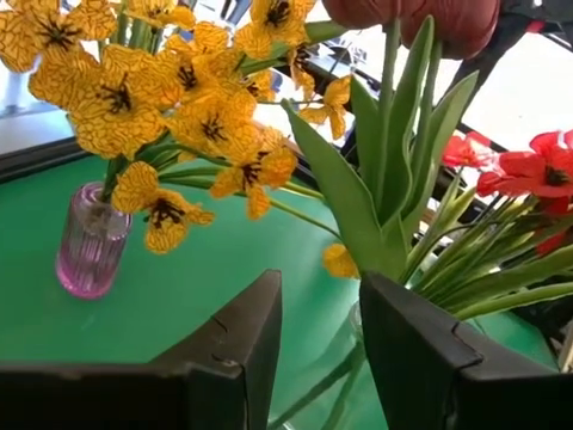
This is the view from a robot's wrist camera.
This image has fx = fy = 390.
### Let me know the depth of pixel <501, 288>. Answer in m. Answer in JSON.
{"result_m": 0.193}

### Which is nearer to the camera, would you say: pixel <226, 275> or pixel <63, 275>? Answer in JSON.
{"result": "pixel <63, 275>"}

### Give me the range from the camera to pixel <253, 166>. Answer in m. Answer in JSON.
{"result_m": 0.141}

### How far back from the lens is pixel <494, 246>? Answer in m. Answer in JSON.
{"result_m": 0.193}

